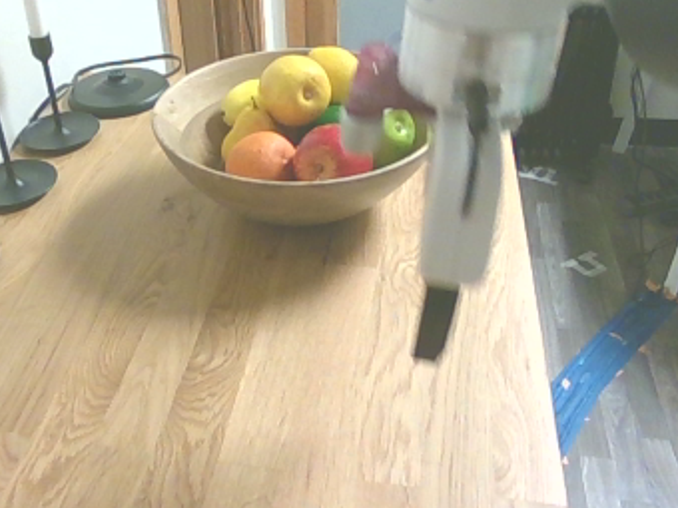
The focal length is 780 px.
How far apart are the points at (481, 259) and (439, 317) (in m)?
0.09
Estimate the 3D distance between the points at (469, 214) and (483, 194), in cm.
1.3
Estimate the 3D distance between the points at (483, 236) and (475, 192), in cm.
2.6
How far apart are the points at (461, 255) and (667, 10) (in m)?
0.15
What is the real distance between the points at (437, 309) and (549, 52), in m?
0.17
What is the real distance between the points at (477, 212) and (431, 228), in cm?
2.4
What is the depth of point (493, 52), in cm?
40.2
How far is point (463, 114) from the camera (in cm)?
42.2
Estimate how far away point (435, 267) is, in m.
0.41
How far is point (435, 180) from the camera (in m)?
0.39
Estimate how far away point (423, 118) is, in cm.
45.6
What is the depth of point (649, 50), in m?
0.32
